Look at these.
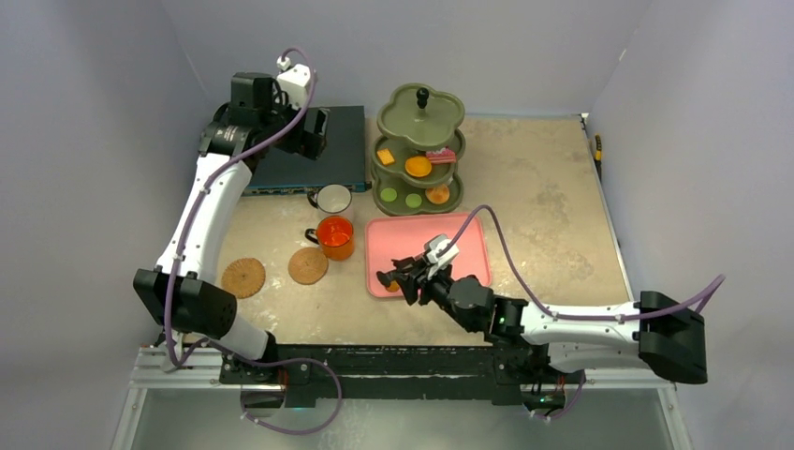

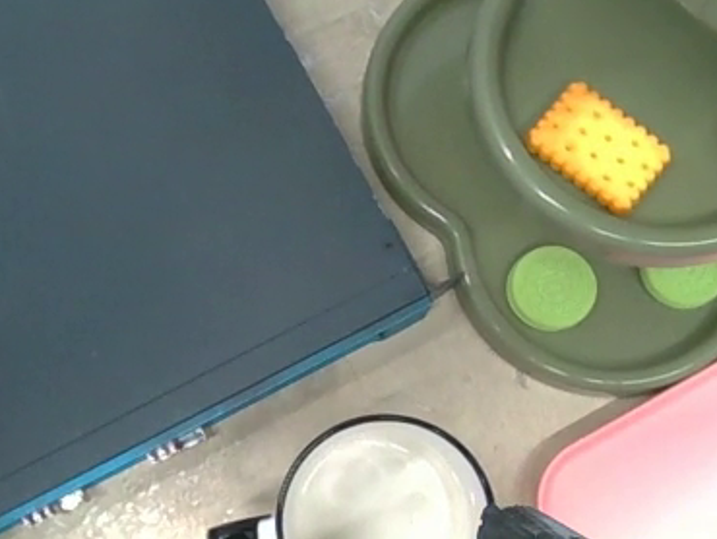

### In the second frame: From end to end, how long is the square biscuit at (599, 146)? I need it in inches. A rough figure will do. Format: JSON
{"estimate_in": 2}

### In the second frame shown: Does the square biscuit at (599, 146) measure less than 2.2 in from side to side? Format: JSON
{"estimate": true}

